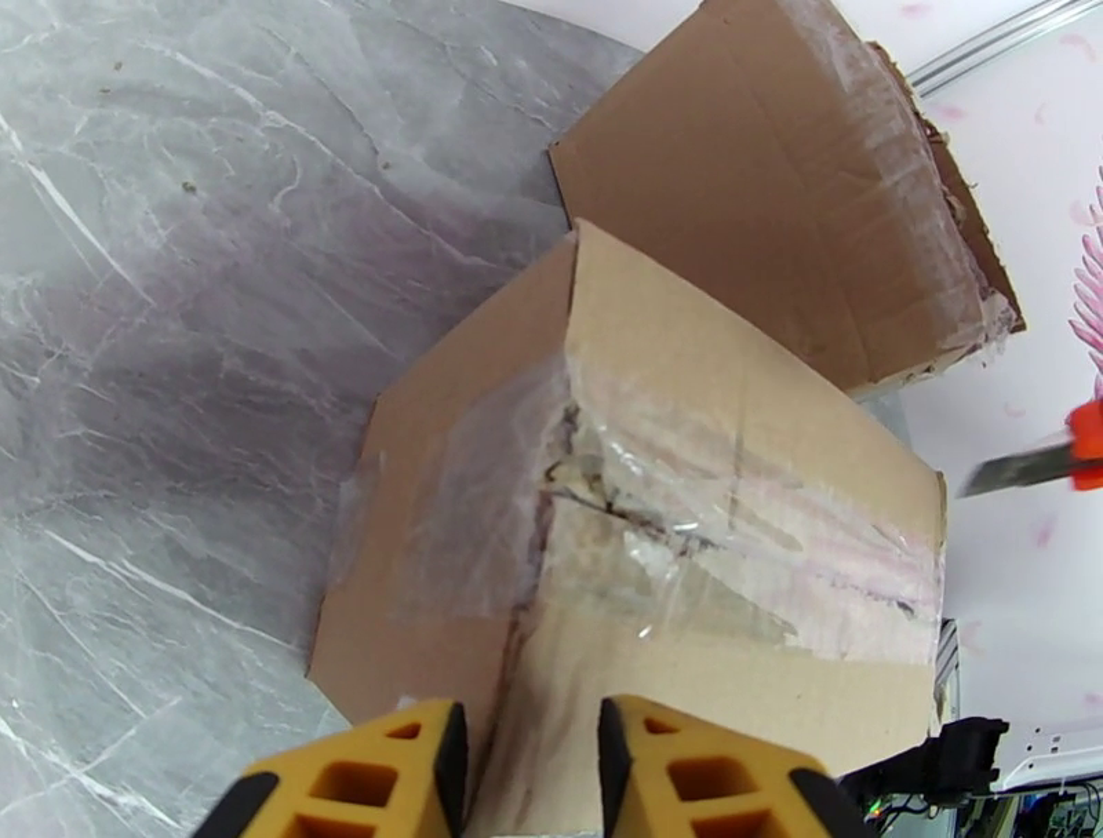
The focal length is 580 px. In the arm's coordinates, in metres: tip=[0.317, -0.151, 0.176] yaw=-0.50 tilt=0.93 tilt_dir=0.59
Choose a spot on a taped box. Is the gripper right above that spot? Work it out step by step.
Taped box: at (611, 495)
Spot straight below the gripper: (542, 713)
Offset right in the image: about 0.013 m
Offset up in the image: about 0.040 m
Image right, in the arm's axes = (cos(yaw), sin(yaw)) = (cos(-0.50), sin(-0.50)) = (0.878, -0.479)
Image up, in the arm's axes = (-sin(yaw), cos(yaw)) = (0.479, 0.878)
Move = offset right * image right + offset up * image up = 0.013 * (0.878, -0.479) + 0.040 * (0.479, 0.878) = (0.031, 0.029) m
Target = tip + move = (0.317, -0.151) + (0.031, 0.029) = (0.348, -0.122) m
Distance to move = sqrt(0.031^2 + 0.029^2) = 0.042 m
Lined up (within 0.02 m)? 0.042 >= 0.02, so no
